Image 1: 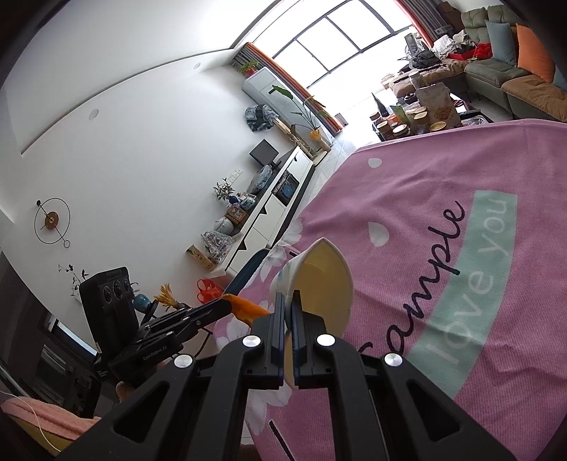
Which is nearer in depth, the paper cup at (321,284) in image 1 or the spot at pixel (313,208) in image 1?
paper cup at (321,284) in image 1
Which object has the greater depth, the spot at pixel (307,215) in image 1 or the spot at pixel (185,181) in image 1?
spot at pixel (185,181) in image 1
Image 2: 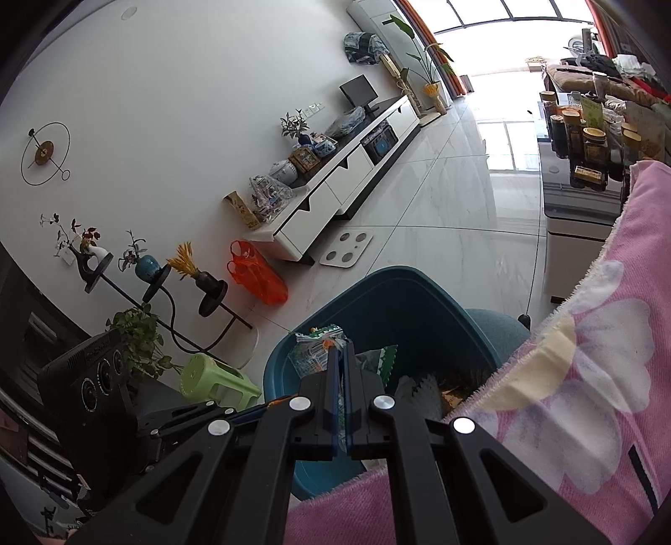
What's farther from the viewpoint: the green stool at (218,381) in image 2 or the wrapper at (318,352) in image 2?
green stool
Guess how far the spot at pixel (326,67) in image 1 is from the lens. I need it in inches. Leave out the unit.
136.5
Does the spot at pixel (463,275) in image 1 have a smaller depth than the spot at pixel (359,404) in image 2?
nope
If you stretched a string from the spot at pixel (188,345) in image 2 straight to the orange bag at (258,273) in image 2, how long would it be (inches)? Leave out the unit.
25.3
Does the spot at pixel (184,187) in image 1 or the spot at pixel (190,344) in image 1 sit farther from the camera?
spot at pixel (184,187) in image 1
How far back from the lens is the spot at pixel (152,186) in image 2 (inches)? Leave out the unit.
44.8
